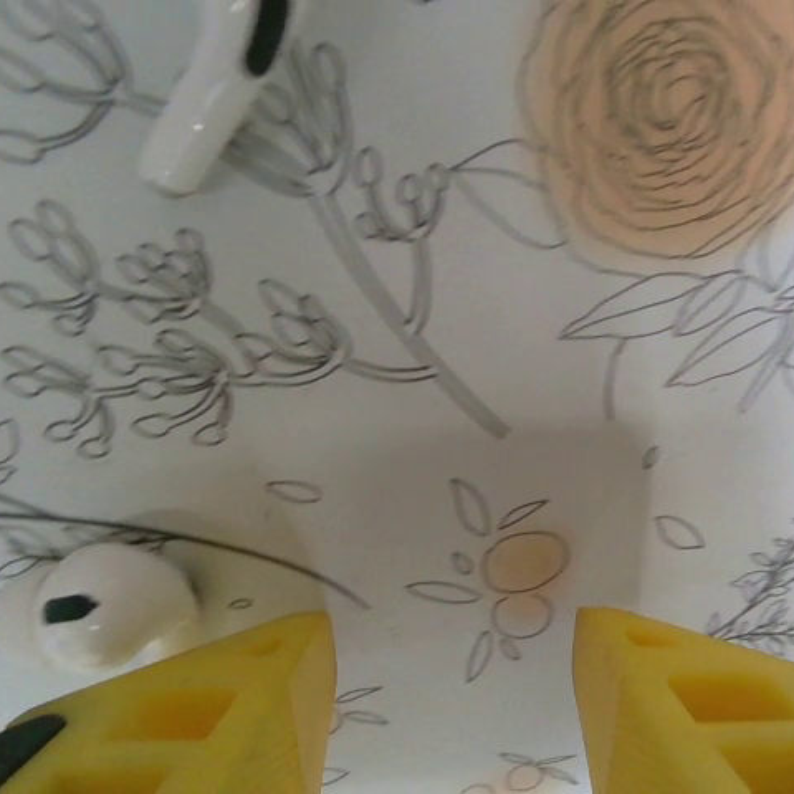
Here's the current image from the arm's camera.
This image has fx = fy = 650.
If someone said the camera shows the rounded earbud at (100, 606) on the gripper's right, would you agree or disagree? -> disagree
To slide the rounded earbud at (100, 606) away from the centre of the photo, which side of it should I push, left or right? -> right
